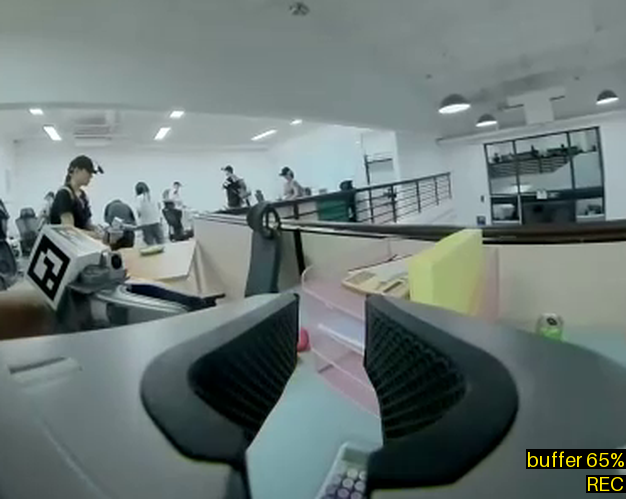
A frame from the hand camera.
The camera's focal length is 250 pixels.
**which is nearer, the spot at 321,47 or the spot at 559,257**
The spot at 559,257 is closer.

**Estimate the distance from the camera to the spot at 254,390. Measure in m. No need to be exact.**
Approximately 0.1 m.

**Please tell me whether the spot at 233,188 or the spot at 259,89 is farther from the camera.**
The spot at 233,188 is more distant.

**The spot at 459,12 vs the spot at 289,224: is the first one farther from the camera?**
Yes.

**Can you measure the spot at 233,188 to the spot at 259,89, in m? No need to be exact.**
roughly 2.4 m

